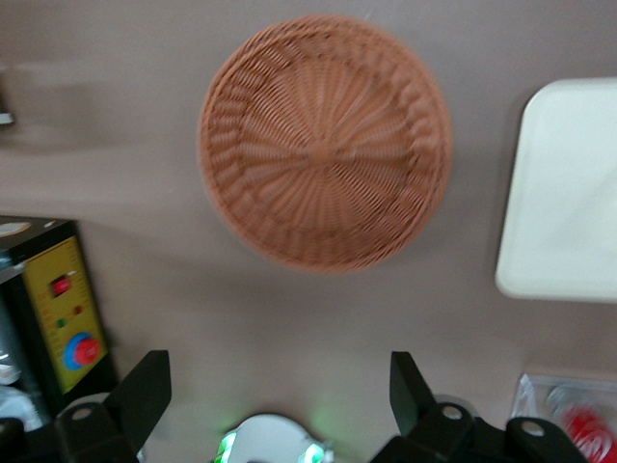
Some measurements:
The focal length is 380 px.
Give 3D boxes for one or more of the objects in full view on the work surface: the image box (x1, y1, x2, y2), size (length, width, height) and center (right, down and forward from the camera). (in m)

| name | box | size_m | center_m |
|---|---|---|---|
| brown wicker basket | [200, 15, 452, 272] | [0.280, 0.280, 0.059] | [0.017, -0.093, 0.454] |

